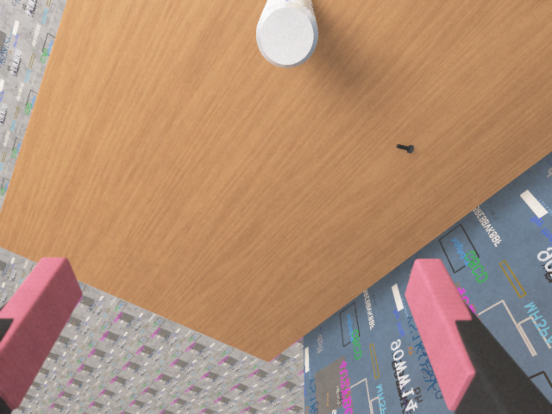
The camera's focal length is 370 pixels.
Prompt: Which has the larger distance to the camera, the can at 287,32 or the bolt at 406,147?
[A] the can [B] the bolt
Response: [B]

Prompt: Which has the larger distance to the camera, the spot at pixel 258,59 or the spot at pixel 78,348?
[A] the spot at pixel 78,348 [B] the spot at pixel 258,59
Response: [A]

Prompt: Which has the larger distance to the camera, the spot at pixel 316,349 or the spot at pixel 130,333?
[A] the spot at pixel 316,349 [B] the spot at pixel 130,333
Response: [B]

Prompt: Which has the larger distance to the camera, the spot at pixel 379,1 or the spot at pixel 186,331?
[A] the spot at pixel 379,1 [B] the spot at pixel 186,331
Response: [B]

